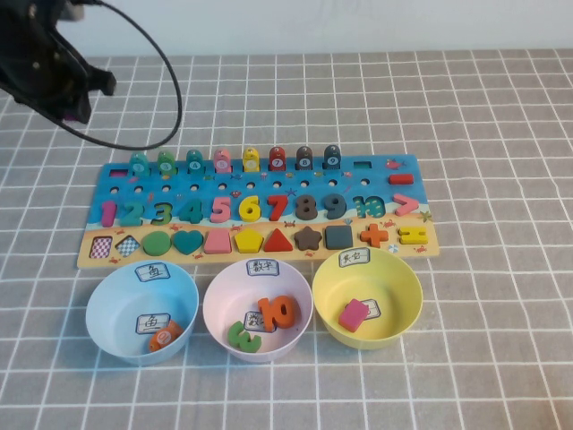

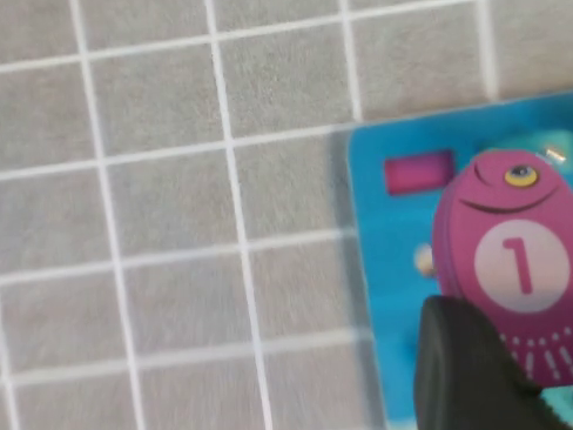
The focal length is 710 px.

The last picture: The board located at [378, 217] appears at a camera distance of 250 millimetres.
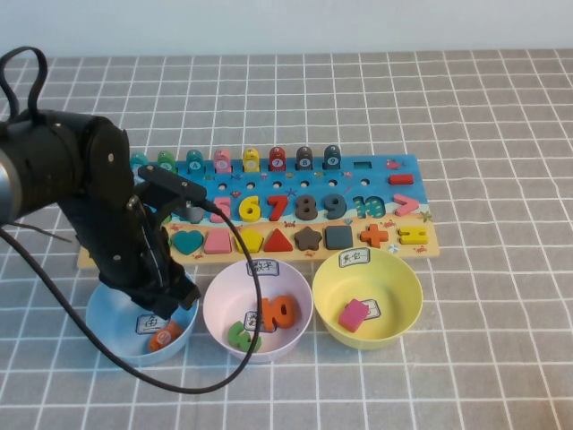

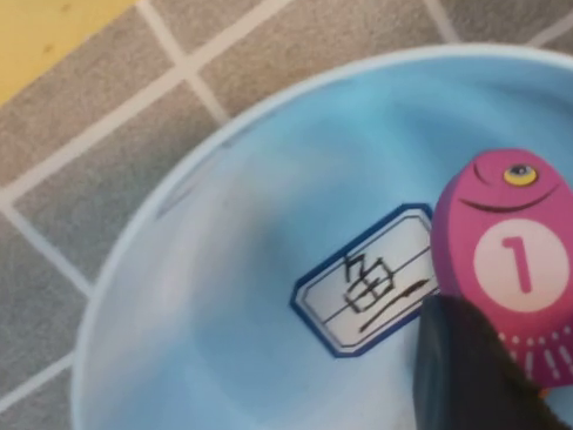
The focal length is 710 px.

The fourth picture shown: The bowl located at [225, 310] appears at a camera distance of 172 millimetres.
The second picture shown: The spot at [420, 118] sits 246 millimetres from the camera.
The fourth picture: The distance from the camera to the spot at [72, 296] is 184 millimetres.
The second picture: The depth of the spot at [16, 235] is 260 millimetres.
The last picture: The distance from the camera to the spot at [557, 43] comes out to 157 millimetres.
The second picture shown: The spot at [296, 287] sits 258 millimetres from the camera.
